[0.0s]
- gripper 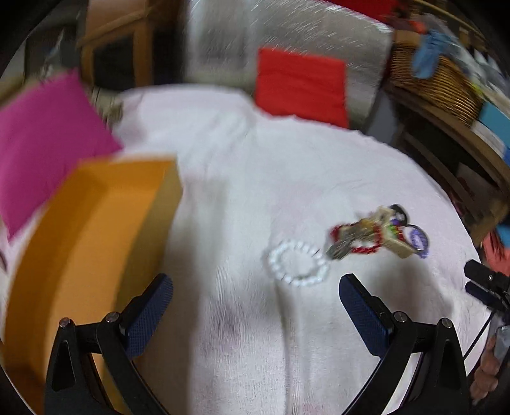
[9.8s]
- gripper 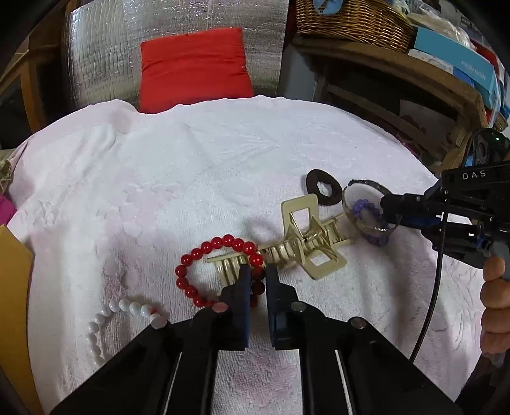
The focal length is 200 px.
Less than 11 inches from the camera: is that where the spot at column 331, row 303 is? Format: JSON {"result": true}
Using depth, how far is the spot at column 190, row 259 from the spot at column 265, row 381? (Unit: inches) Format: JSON {"result_in": 4.0}
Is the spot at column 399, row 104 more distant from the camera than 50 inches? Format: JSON {"result": false}
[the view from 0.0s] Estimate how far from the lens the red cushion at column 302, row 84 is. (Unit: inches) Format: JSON {"result_in": 24.8}
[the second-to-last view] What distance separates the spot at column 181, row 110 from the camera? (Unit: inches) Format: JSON {"result_in": 17.6}
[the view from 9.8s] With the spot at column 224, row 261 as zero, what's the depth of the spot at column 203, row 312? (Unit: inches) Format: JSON {"result_in": -2.5}
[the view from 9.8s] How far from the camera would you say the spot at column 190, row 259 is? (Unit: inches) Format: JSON {"result_in": 5.5}
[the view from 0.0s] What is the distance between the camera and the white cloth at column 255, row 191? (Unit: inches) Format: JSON {"result_in": 11.3}
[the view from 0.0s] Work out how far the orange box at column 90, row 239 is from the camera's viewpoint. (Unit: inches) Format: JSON {"result_in": 7.7}
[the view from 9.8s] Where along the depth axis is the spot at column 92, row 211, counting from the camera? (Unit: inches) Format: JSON {"result_in": 6.6}
